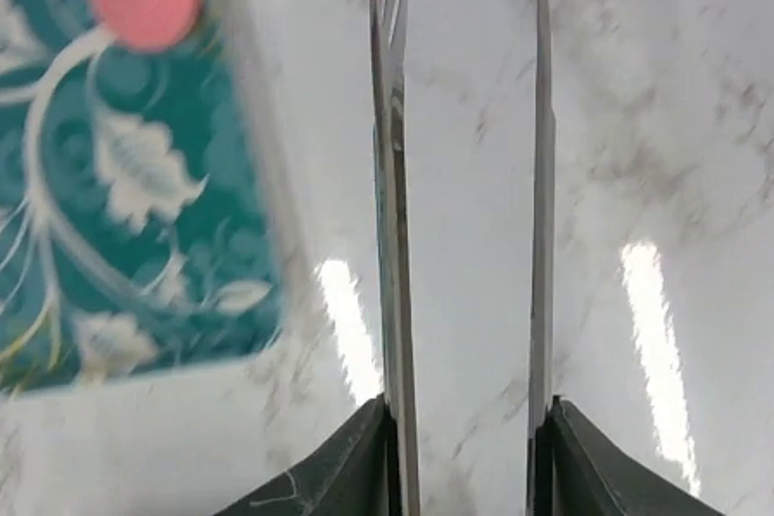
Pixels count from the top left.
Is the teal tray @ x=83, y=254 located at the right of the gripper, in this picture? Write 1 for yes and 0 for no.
0
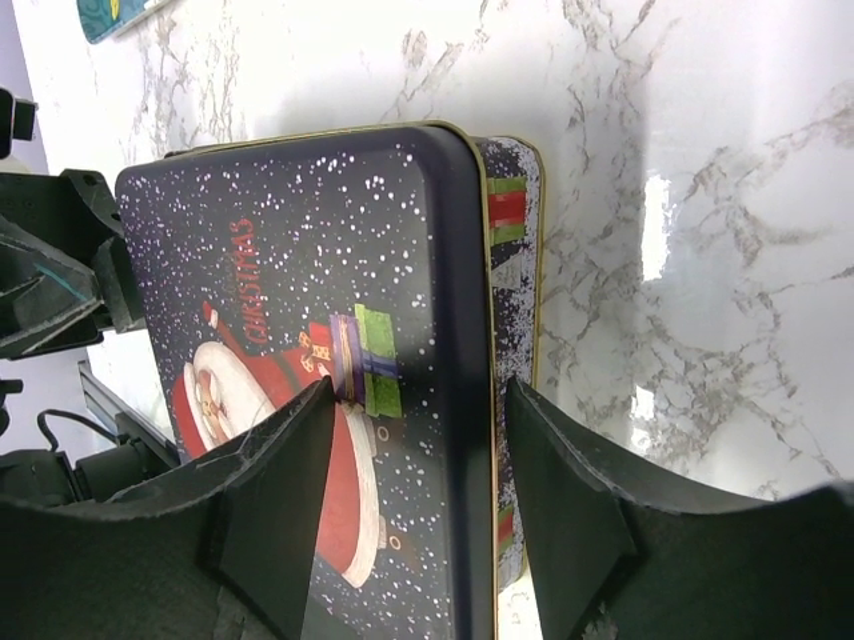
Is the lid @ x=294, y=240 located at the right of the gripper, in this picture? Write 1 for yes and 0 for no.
0
